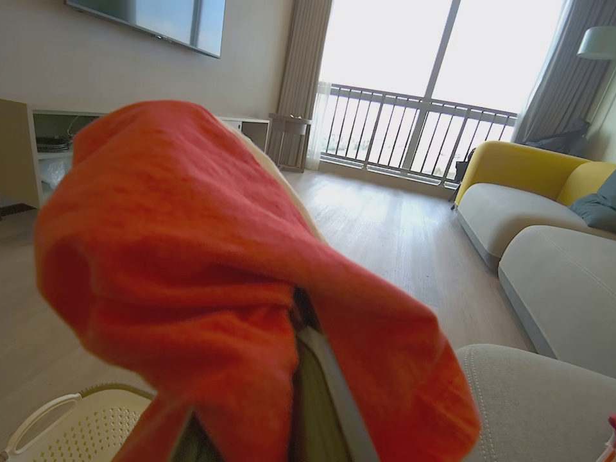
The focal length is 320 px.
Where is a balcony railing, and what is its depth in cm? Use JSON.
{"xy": [397, 133], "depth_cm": 348.2}
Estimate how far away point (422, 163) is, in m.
3.451
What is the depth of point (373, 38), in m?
3.371
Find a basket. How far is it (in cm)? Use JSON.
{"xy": [75, 430], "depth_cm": 50.5}
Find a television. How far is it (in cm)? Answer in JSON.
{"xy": [183, 21], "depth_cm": 191.2}
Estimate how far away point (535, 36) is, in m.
2.800
